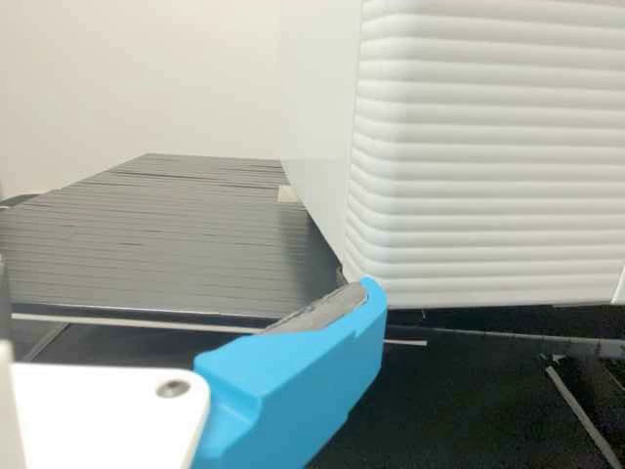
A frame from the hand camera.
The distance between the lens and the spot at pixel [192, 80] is 97.4 cm.
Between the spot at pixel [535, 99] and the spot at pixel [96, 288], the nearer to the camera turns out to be the spot at pixel [535, 99].
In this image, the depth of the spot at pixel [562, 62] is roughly 17.5 cm.
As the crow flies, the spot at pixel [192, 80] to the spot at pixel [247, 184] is 42.8 cm.
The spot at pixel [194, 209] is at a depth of 52.4 cm.
